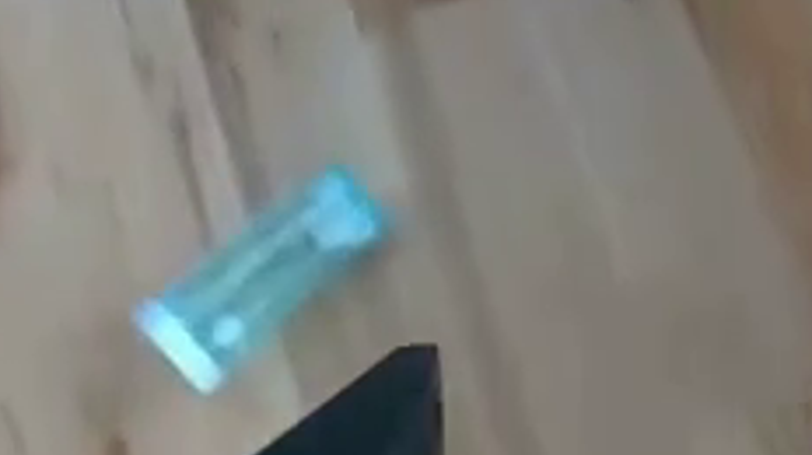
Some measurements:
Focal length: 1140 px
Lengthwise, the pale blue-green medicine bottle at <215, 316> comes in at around 2.5 in.
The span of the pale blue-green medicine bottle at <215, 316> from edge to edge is 0.9 in.
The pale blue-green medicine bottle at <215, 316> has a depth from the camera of 10.6 in.
